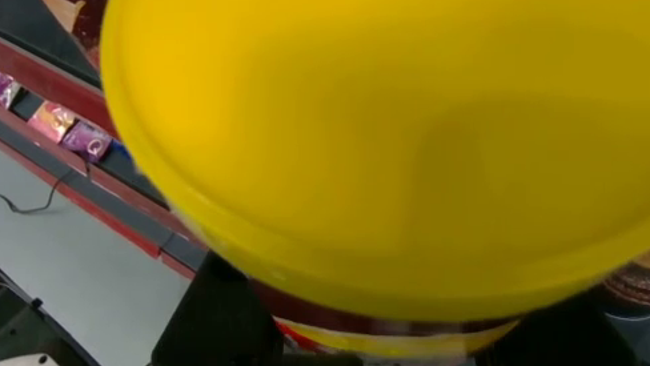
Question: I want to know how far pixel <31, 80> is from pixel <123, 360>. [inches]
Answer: 36.7 inches.

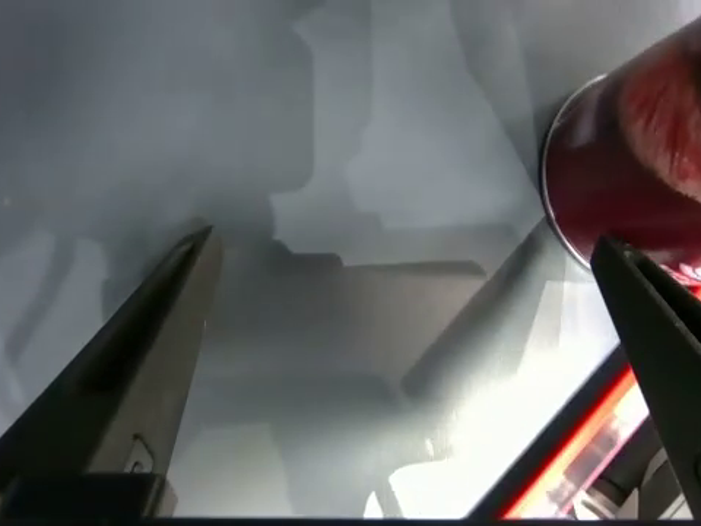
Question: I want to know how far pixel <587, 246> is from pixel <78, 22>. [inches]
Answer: 5.9 inches.

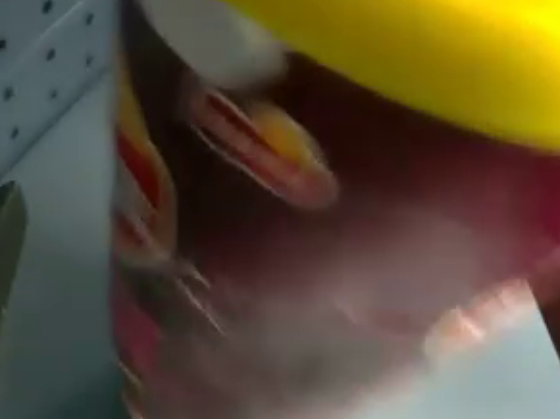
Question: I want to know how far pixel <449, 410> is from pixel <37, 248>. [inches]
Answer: 6.6 inches.

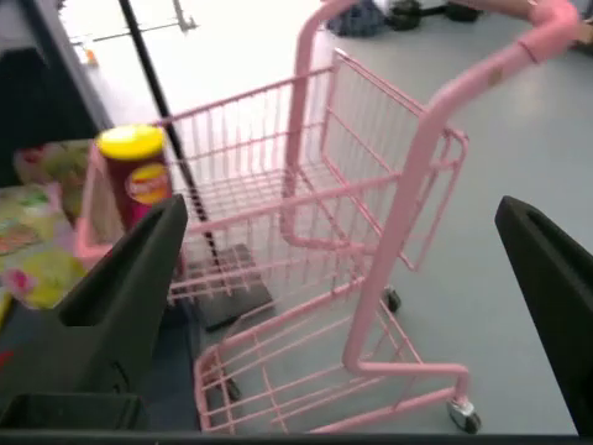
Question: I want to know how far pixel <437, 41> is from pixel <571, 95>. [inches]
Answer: 45.7 inches.

